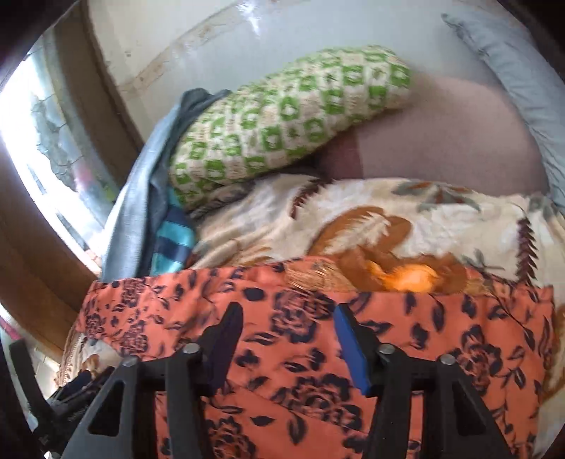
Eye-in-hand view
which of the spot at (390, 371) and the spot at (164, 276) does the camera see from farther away The spot at (164, 276)
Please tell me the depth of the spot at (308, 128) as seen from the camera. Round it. 0.32 metres
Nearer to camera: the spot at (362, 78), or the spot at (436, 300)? The spot at (436, 300)
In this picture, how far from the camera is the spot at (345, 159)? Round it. 0.40 metres
